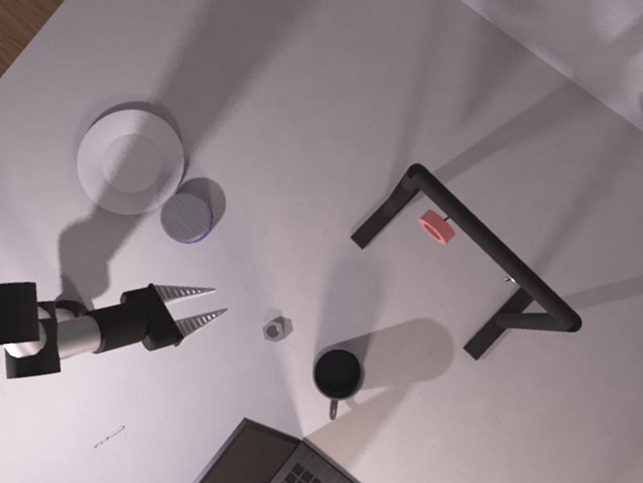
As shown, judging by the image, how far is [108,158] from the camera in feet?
4.025

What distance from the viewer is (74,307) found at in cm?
116.9

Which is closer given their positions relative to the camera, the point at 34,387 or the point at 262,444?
the point at 262,444

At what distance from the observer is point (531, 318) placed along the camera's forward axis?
3.305 ft

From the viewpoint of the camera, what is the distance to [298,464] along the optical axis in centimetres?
117.1

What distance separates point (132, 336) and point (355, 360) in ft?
1.547

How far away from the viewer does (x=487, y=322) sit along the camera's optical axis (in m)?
1.207

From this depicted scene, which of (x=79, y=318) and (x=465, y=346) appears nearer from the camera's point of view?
(x=79, y=318)

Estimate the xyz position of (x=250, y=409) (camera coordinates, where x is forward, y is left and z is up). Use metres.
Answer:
(1.191, 0.119, -0.281)

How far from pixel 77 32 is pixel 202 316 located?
635 mm

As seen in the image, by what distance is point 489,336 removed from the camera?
1198mm

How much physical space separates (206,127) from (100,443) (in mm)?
562

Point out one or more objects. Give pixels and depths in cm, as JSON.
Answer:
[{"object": "can", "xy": [186, 217], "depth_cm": 118.7}, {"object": "nut", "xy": [268, 336], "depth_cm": 118.7}]

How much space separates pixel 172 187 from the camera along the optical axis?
3.981 feet

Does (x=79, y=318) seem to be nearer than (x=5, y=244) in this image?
Yes

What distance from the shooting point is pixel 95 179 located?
3.989 ft

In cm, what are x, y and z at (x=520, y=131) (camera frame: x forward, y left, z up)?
(124.7, -34.9, 19.2)

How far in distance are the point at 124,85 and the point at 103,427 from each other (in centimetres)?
58.5
